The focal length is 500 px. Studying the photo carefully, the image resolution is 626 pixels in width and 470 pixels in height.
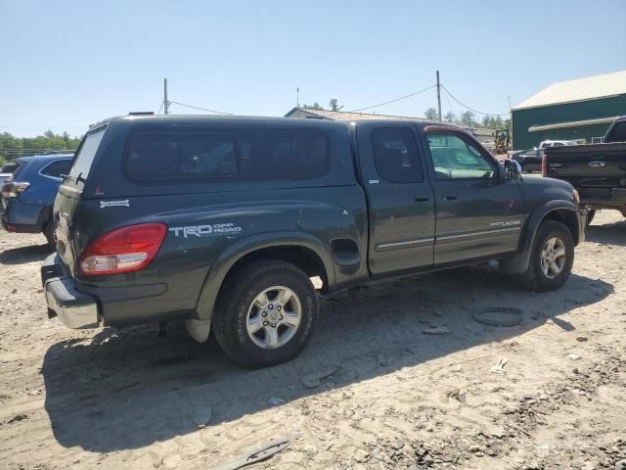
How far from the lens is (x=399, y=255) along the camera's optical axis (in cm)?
451

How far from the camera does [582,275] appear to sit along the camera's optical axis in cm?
644

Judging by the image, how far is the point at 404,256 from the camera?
14.9 feet

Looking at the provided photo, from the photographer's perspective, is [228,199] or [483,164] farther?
[483,164]

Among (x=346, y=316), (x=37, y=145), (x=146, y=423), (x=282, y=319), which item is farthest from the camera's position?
(x=37, y=145)

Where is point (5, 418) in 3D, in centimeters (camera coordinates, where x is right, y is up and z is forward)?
(-204, -121, 328)

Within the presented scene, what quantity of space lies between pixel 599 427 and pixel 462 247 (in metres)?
2.21

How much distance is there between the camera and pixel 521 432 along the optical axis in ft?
9.73

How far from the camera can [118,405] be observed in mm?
3404

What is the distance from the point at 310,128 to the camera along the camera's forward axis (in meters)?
4.21

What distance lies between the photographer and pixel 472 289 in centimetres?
592

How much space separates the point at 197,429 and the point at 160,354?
130cm

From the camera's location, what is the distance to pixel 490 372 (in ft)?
12.3

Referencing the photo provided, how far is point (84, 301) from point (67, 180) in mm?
1399

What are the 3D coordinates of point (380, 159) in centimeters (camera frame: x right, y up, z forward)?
(62, 69, 449)

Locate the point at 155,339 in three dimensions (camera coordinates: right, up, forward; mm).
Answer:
(-1450, -956, 4555)

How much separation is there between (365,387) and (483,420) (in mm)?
845

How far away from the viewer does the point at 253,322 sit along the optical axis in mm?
3748

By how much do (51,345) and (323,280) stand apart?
2574mm

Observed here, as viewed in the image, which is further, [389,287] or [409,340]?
[389,287]

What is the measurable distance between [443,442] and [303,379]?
1.18m

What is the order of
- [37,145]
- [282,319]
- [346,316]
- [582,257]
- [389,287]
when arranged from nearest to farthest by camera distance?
1. [282,319]
2. [346,316]
3. [389,287]
4. [582,257]
5. [37,145]
